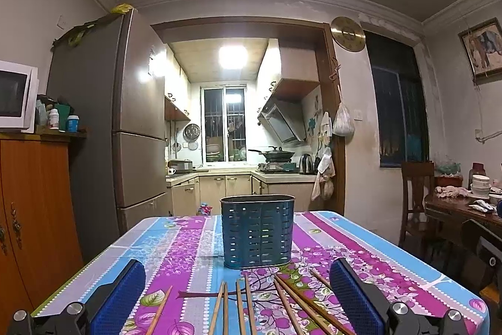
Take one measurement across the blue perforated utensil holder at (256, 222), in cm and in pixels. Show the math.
Actual span ≈ 14.2 cm
Opposite edges: (222, 233), (292, 230)
Span in pixels = √((292 − 222)² + (233 − 230)²) = 70 px
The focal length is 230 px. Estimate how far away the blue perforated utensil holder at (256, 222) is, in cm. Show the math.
Depth = focal length × actual span ÷ span in pixels = 230 × 14.2 ÷ 70 = 46.7 cm
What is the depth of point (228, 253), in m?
0.46
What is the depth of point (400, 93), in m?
1.62
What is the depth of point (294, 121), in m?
2.43
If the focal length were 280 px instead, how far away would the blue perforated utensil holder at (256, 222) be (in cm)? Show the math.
Depth = focal length × actual span ÷ span in pixels = 280 × 14.2 ÷ 70 = 56.8 cm
